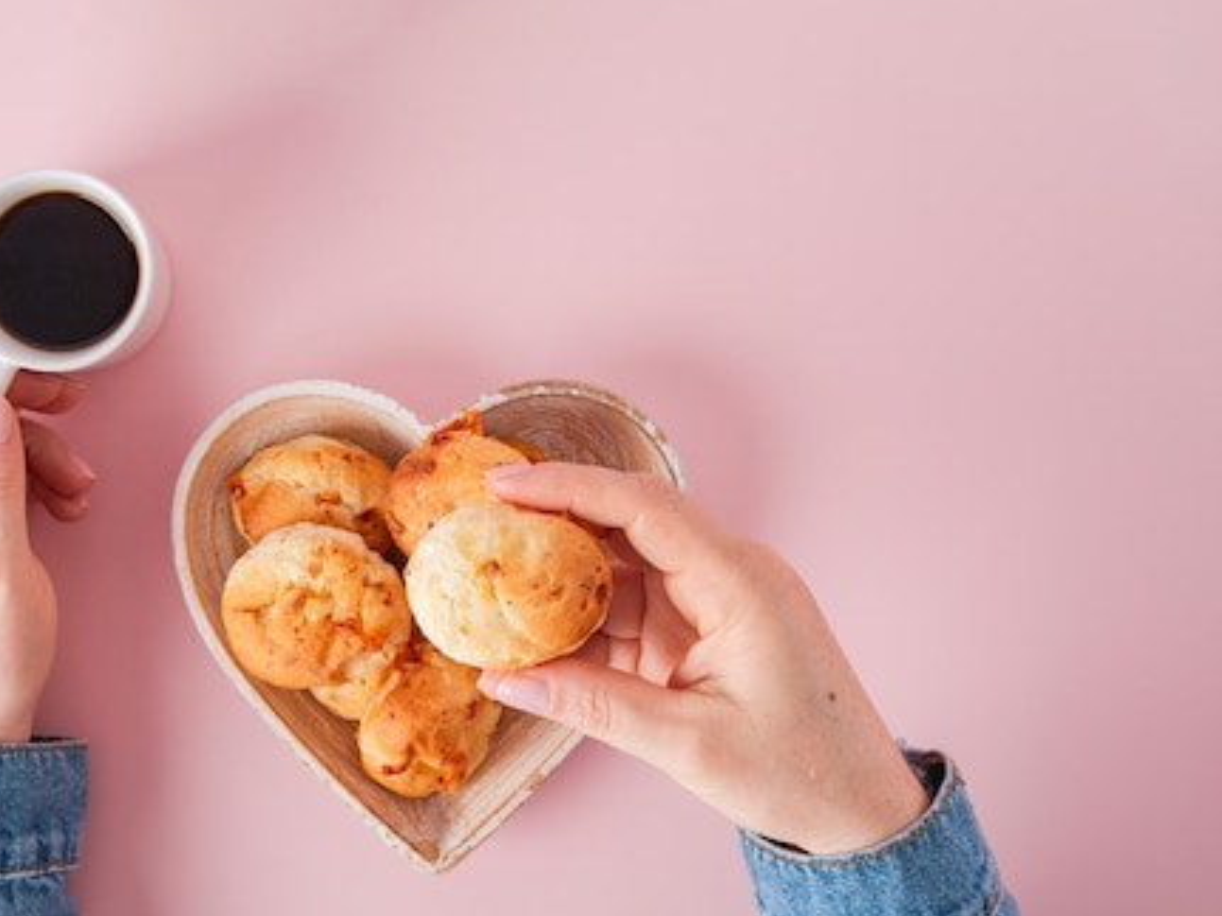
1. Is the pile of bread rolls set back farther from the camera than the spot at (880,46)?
no
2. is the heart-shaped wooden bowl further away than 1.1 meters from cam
no
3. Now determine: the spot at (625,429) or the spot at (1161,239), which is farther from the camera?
the spot at (1161,239)
